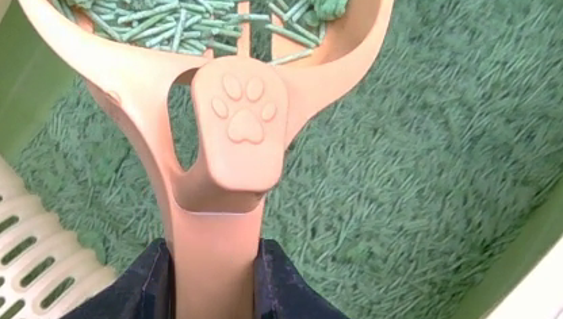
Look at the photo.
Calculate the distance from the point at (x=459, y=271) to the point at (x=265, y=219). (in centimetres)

About 10.1 cm.

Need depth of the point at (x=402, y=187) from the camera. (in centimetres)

About 31.1 cm.

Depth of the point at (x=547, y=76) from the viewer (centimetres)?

About 31.3 cm.

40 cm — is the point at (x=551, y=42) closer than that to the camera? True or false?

True.

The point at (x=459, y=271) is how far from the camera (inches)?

About 11.8 in.

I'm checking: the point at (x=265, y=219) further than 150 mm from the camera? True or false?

True.

